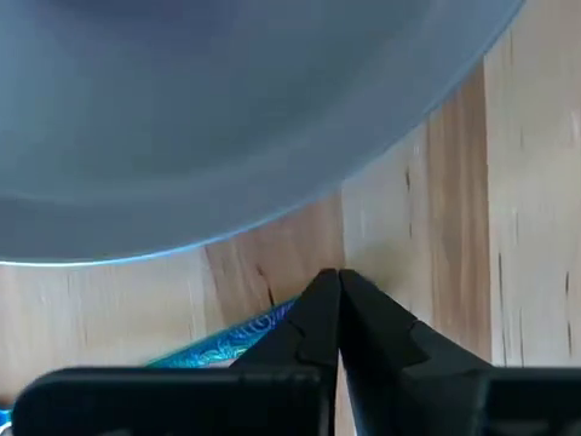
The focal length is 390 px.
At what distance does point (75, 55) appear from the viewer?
0.115m

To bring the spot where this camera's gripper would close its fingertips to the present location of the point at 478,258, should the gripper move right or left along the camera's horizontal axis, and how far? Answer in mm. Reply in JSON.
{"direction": "right", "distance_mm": 42}

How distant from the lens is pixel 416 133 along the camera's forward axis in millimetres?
116

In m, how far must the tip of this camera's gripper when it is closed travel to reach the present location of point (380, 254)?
0.018

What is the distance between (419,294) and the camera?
0.391ft

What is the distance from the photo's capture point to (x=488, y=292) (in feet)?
0.386

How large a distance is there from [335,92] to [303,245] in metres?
0.046

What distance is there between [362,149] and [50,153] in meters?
0.089

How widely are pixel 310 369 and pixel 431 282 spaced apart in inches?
3.66

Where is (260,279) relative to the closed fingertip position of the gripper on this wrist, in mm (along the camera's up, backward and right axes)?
(1, -13, -25)

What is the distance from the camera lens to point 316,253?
12.0 centimetres

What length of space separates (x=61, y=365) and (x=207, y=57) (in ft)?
0.351

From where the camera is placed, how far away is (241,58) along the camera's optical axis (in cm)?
11.2

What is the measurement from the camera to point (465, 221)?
0.382 ft

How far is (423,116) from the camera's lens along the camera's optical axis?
0.104 metres

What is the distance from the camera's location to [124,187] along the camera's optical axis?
114 millimetres

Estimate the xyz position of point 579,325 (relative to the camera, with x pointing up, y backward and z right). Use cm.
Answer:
(-3.4, -11.7, 9.0)

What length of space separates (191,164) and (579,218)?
0.385 ft

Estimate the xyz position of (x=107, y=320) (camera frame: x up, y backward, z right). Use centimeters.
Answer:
(-3.3, -12.6, -5.8)

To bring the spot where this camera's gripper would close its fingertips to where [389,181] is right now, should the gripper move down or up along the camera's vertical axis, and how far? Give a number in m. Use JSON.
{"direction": "up", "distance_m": 0.031}

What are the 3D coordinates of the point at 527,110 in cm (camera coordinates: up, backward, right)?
(3.2, -11.3, 7.1)

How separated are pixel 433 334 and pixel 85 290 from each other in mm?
107
